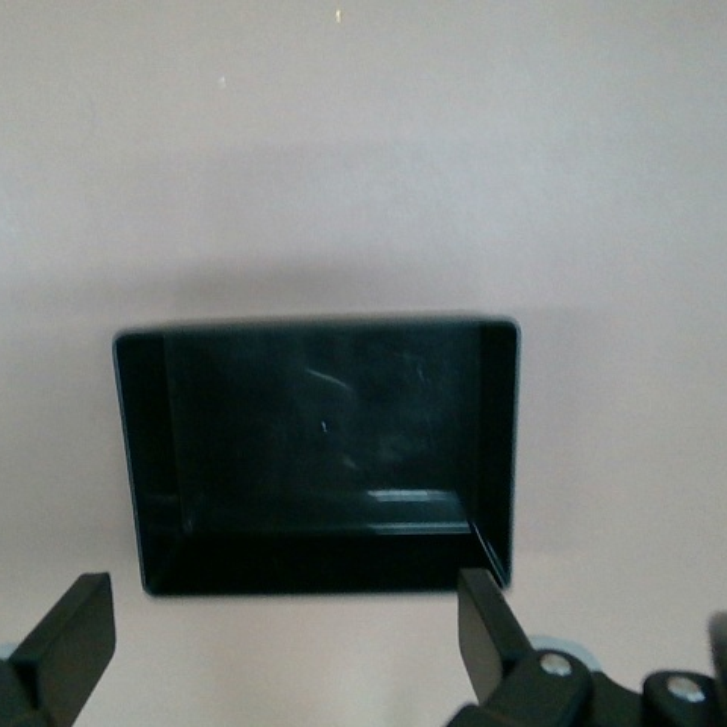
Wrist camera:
> Do you know how wide the box is (metres)? Leave out the unit.
0.321
> Where along the depth axis is the box, counting from the camera (metres)? Leave out the unit.
0.579
